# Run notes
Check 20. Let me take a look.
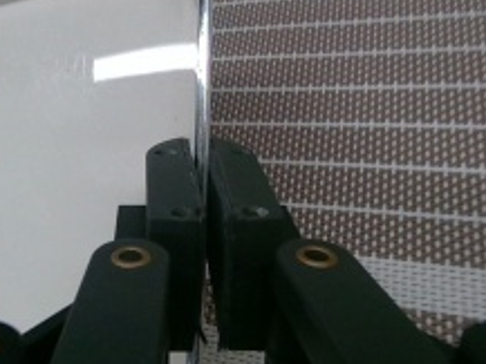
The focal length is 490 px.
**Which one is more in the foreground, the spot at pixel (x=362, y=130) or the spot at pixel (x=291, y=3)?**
The spot at pixel (x=362, y=130).

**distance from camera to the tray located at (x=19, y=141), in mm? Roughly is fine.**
135 mm.

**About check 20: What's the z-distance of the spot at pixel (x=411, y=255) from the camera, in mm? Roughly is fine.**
128 mm.

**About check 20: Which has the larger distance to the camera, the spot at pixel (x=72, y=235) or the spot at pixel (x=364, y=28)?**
The spot at pixel (x=364, y=28).

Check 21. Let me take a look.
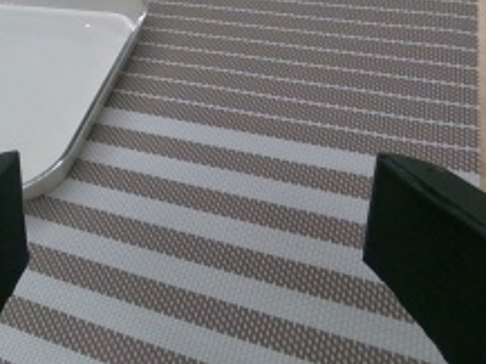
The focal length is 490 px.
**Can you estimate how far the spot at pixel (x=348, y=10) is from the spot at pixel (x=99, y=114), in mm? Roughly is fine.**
148 mm.

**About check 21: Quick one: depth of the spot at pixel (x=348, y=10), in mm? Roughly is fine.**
275 mm.

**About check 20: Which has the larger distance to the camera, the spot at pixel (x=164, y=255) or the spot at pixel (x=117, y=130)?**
The spot at pixel (x=117, y=130).

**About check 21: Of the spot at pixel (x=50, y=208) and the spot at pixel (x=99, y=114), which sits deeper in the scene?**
The spot at pixel (x=99, y=114).

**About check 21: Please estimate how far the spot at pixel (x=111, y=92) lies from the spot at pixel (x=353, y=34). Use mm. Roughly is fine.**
130 mm.

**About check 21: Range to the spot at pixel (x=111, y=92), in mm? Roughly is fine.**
244 mm.

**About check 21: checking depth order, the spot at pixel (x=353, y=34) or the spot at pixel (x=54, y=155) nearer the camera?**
The spot at pixel (x=54, y=155).

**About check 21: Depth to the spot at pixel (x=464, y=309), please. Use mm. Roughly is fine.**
79 mm.

